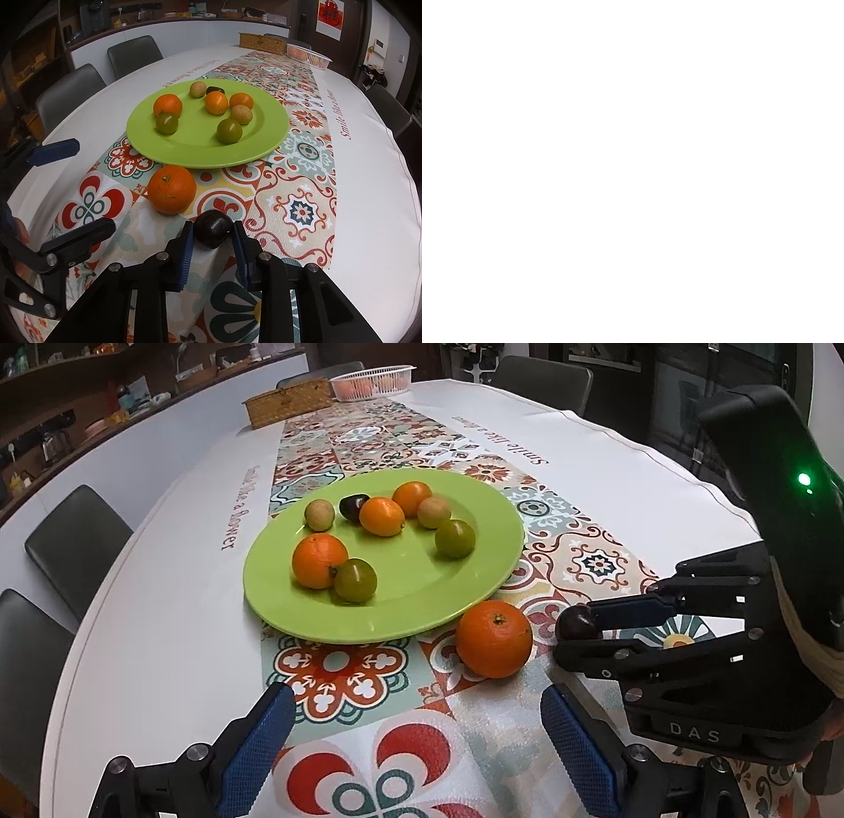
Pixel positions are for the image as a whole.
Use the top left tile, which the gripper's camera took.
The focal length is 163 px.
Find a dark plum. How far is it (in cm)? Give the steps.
Position in the image: (213, 229)
Opposite edges: (200, 214), (224, 240)
Size in pixels = √((224 - 200)² + (240 - 214)²) = 35 px
Real size ≈ 2.5 cm
Depth = focal length × real size / size in pixels = 163 × 2.5 / 35 = 11.6 cm
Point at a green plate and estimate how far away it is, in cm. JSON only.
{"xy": [263, 147], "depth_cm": 15.4}
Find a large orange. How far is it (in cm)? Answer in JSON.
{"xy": [171, 192], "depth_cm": 11.6}
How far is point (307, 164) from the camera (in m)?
0.169
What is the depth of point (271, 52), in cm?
62.4
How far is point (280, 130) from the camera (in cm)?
17.3
